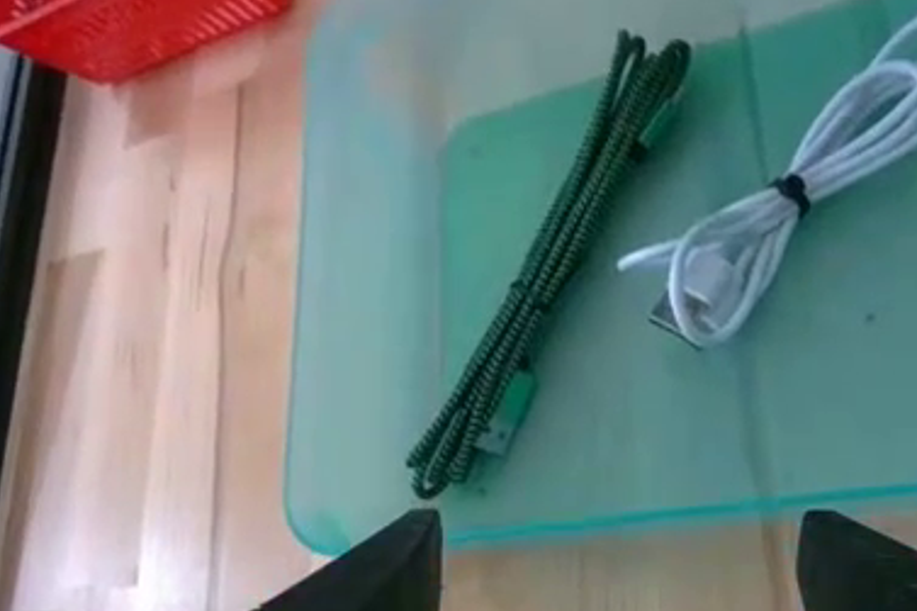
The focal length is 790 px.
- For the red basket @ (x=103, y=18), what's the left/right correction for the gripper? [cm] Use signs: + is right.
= -21.6
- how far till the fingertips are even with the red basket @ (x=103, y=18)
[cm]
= 29.8
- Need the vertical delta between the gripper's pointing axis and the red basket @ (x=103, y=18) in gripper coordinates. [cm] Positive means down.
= -10.0
